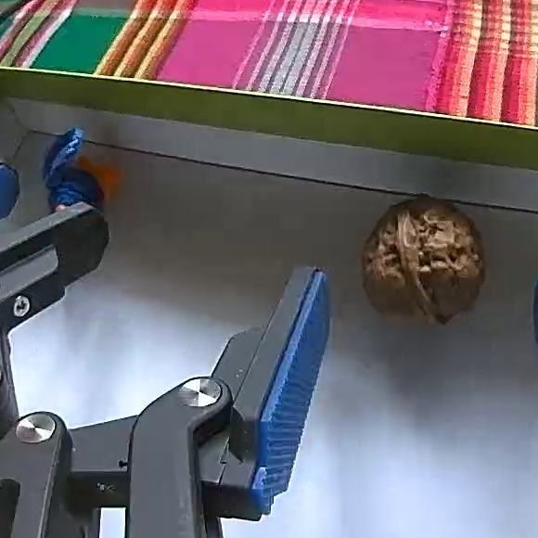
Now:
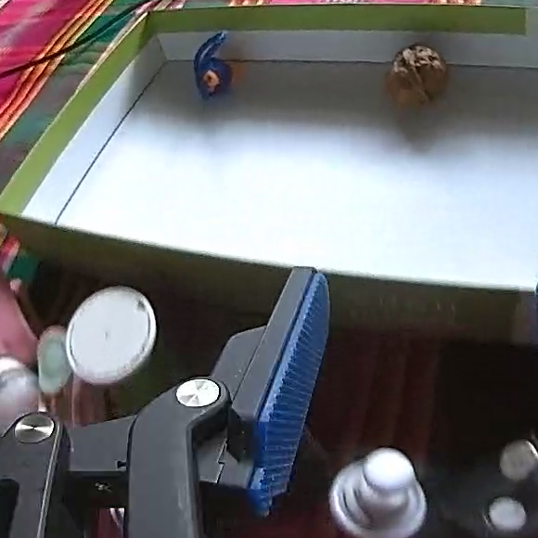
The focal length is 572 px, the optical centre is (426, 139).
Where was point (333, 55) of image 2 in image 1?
[273, 167]
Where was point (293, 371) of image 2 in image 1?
on the gripper
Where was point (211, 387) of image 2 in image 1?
on the gripper
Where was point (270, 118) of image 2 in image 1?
[164, 299]
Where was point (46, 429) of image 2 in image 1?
on the gripper
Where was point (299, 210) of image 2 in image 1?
hidden
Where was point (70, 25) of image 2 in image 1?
out of view
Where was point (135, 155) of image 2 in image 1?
out of view
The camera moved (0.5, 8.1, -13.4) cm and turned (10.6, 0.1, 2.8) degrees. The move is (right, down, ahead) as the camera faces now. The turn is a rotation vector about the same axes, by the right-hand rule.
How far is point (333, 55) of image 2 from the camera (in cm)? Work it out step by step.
In image 1: (273, 167)
Lens distortion: small
Without the rotation = (273, 167) rotated by (-10.6, -0.1, -2.8) degrees = (272, 283)
Shift in y = 283 - 55 = 228 px
Pixels from centre = 283 - 139 = 144 px
Depth = (focal length × move down - pixels from centre × move ahead) / shift = (572 × 8.1 - 144 × (-13.4)) / 228 = (4633.2 - (-1929.6)) / 228 = 6562.8 / 228 = 28.8 cm
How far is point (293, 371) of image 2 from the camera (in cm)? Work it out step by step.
In image 1: it moves with the camera, so can't triangulate
Depth ≈ 8.8 cm
